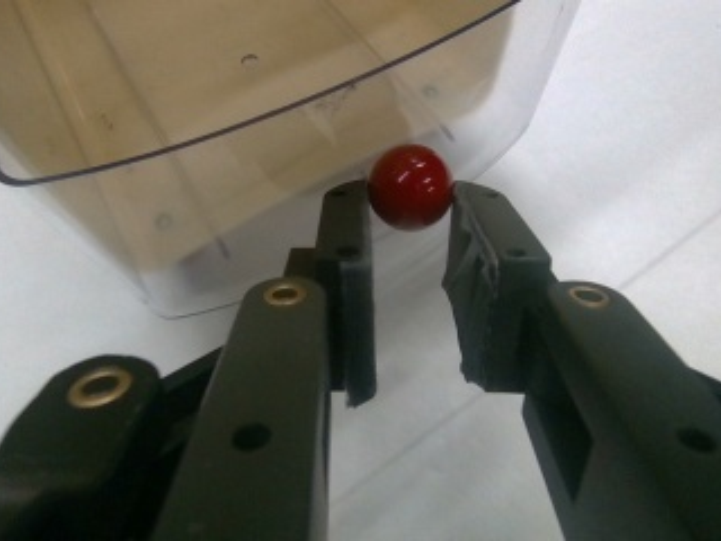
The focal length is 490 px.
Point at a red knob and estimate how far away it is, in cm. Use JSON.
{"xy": [411, 185], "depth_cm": 11.6}
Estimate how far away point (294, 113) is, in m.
0.167
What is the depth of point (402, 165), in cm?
11.7
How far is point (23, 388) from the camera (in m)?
0.138
